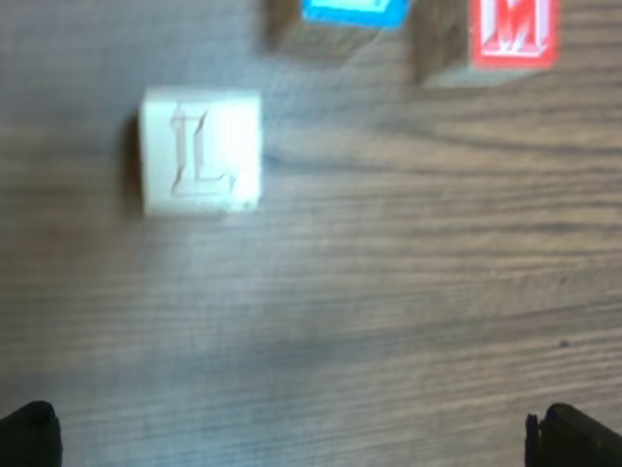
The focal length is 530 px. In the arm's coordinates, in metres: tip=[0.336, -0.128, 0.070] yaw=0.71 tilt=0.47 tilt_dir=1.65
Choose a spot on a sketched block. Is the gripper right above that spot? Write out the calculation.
Sketched block: at (199, 123)
Spot straight below the gripper: (218, 330)
Offset right in the picture ~ -0.010 m
Offset up in the picture ~ 0.062 m
Picture right, in the arm's axes = (cos(yaw), sin(yaw)) = (cos(0.71), sin(0.71)) = (0.758, 0.652)
Picture up, in the arm's axes = (-sin(yaw), cos(yaw)) = (-0.652, 0.758)
Move = offset right * picture right + offset up * picture up = -0.010 * (0.758, 0.652) + 0.062 * (-0.652, 0.758) = (-0.048, 0.040) m
Goal = tip + move = (0.336, -0.128) + (-0.048, 0.040) = (0.288, -0.088) m
Length of the move = sqrt((-0.048)**2 + 0.040**2) = 0.062 m
Lined up (within 0.02 m)? 0.062 >= 0.02, so no
